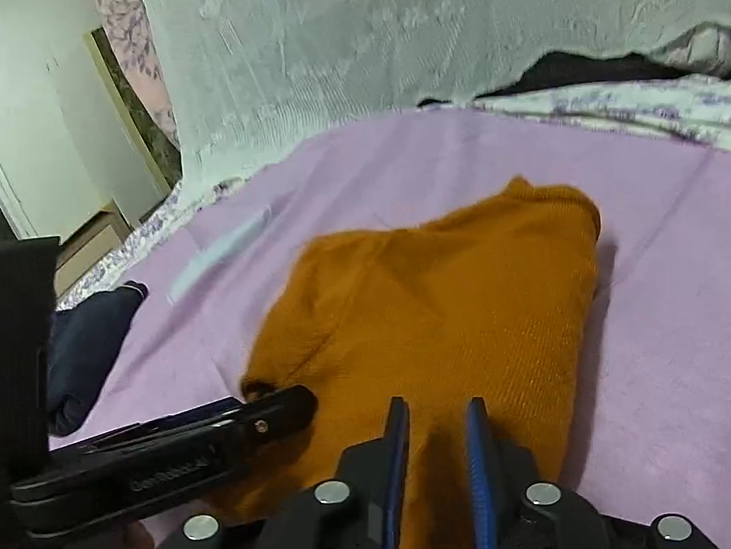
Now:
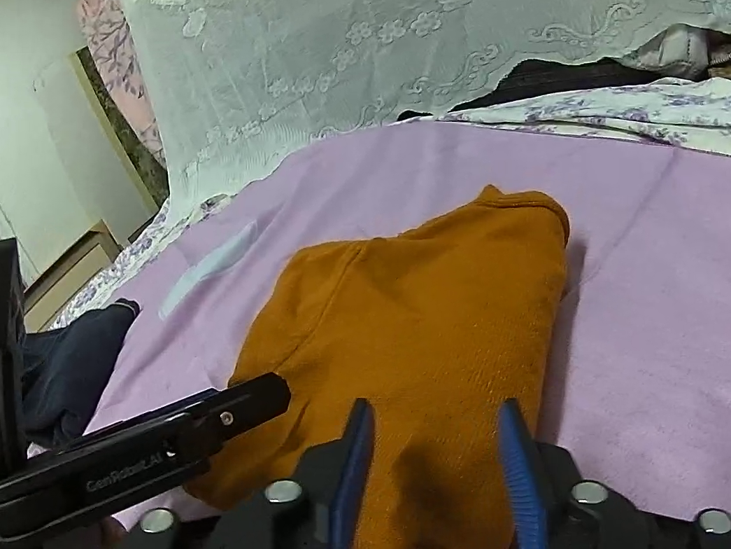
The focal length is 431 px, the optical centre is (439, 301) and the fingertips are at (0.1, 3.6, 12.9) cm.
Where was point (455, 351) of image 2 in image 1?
[484, 355]
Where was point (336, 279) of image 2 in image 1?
[355, 272]
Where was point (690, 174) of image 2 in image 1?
[723, 175]
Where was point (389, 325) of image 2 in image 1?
[413, 326]
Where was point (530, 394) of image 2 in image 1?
[563, 406]
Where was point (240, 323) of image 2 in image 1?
[252, 312]
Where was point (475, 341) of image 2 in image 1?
[505, 344]
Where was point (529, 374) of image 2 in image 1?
[562, 384]
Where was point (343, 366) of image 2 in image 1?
[366, 370]
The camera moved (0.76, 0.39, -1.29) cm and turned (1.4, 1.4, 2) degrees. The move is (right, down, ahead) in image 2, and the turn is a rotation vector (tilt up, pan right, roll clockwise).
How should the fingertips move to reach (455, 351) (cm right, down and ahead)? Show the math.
Match in image 1: (484, 355)
Lens distortion: small
Without the rotation = (484, 355) rotated by (-1.4, -1.4, -2) degrees = (476, 364)
Shift in x = 476 - 455 = 21 px
Pixels from centre = 476 - 439 = 37 px
Depth = (focal length * move right - pixels from centre * move ahead) / shift = (431 * 0.76 - 37 * (-1.29)) / 21 = (327.56 - (-47.73)) / 21 = 375.29 / 21 = 17.9 cm
Right of the camera = (x - centre x) * depth / focal length = (455 - 439) * 17.9 / 431 = 0.7 cm
Down from the camera = (y - centre y) * depth / focal length = (351 - 301) * 17.9 / 431 = 2.1 cm
From the fingertips = (right, down, depth) - fingertips = (0.7, 2.1, 17.9) - (0.1, 3.6, 12.9) = (0.6, -1.5, 5.0) cm
Would closing now pinch that exact spot? no
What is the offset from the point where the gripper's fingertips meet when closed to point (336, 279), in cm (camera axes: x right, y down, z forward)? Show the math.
Match in image 1: (355, 272)
Lens distortion: small
Without the rotation = (355, 272) rotated by (-1.4, -1.4, -2) degrees = (343, 286)
Shift in x = 343 - 336 = 7 px, too small to triangulate
Depth by eye: about 24.1 cm
Right of the camera: about -5.9 cm
Down from the camera: about -1.3 cm
From the fingertips = (right, down, depth) - fingertips = (-5.9, -1.3, 24.1) - (0.1, 3.6, 12.9) = (-6.0, -4.9, 11.2) cm
Would closing now pinch that exact spot? no
